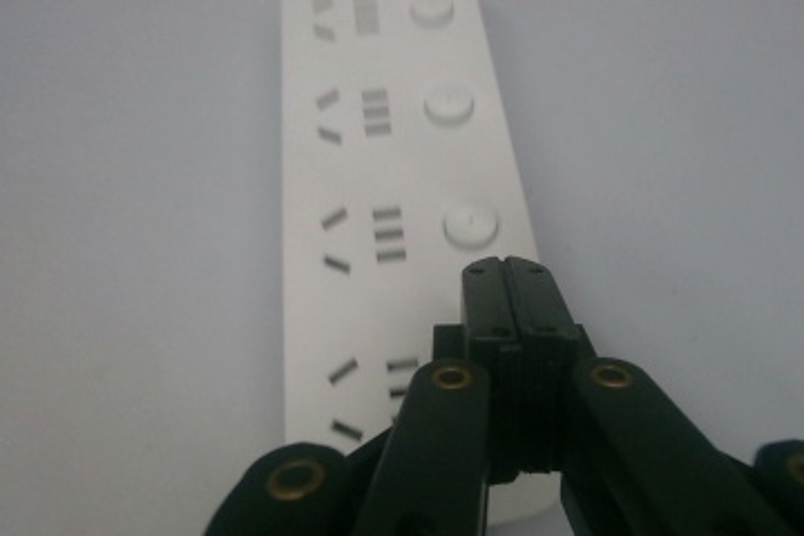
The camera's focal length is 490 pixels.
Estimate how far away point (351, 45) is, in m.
0.156
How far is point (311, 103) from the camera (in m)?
0.146
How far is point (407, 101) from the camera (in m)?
0.147
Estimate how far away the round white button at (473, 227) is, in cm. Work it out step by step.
Real size ≈ 1.4 cm
Edge pixels: (445, 227), (496, 227)
Apparent size = 496 − 445 = 51 px
Depth = focal length × real size ÷ apparent size = 490 × 1.4 ÷ 51 = 13.5 cm
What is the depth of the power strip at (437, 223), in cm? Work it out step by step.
Real size ≈ 6.5 cm
Edge pixels: (283, 225), (527, 223)
Apparent size = √((527 − 283)² + (225 − 223)²) = 244 px
Depth = focal length × real size ÷ apparent size = 490 × 6.5 ÷ 244 = 13.1 cm
